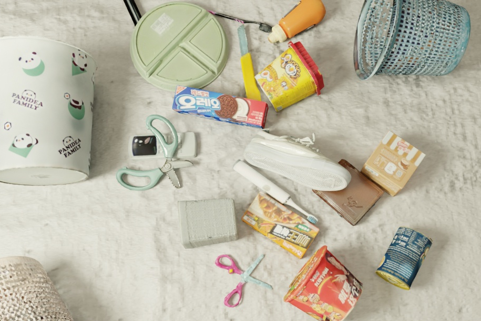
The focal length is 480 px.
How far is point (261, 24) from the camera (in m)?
1.16
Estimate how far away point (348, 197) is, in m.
1.03
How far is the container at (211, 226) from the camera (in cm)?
100.2
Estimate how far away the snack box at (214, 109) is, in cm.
107.3
